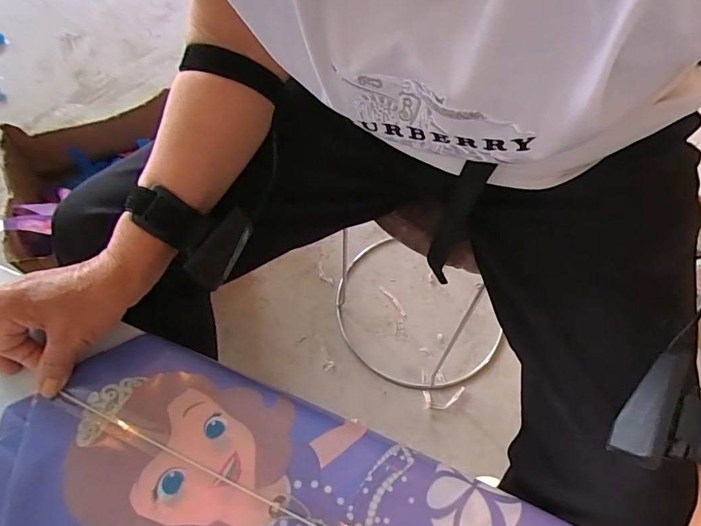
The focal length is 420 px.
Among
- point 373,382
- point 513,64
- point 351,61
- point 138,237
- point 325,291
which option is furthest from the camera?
point 325,291

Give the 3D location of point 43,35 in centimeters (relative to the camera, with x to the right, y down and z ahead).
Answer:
(-85.4, -63.0, 128.1)

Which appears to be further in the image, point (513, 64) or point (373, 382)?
point (373, 382)

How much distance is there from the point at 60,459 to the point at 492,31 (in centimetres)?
38.5

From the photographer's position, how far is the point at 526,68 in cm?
19.7

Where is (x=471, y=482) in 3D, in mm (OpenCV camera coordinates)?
(89, 163, 298)

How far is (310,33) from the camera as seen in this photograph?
0.794 ft

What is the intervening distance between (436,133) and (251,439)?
0.251 metres

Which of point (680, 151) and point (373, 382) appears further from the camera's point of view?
point (373, 382)

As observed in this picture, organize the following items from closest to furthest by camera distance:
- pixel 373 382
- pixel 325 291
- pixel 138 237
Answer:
pixel 138 237 → pixel 373 382 → pixel 325 291

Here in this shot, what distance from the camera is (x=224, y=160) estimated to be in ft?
1.145

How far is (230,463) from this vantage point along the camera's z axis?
30.7 cm

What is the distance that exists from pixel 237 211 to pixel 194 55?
0.412ft

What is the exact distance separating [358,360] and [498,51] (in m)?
0.687

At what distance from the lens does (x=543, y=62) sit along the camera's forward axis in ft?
0.628

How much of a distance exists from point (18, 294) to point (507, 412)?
2.413ft

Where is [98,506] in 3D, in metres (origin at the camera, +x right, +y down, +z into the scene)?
(-0.170, 0.166, 0.290)

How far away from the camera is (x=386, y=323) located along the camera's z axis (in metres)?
0.858

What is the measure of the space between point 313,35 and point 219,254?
0.191 m

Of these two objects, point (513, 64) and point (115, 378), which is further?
point (115, 378)

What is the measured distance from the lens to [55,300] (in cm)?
30.7

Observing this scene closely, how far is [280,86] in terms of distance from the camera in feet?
1.203

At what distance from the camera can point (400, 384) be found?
788mm
